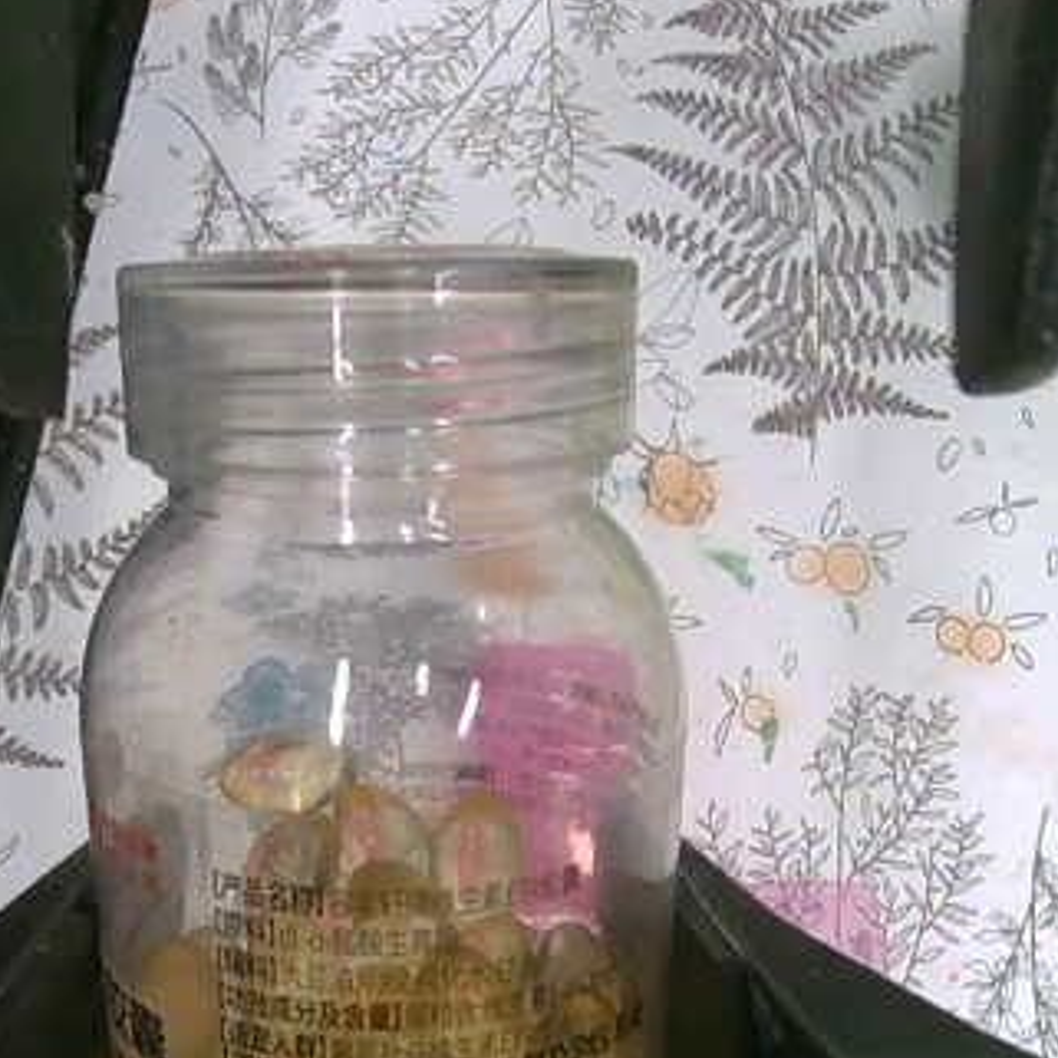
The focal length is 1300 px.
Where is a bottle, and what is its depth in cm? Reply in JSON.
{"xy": [387, 680], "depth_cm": 9.5}
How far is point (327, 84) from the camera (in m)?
0.340
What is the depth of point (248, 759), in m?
0.097
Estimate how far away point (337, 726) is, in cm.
9.5
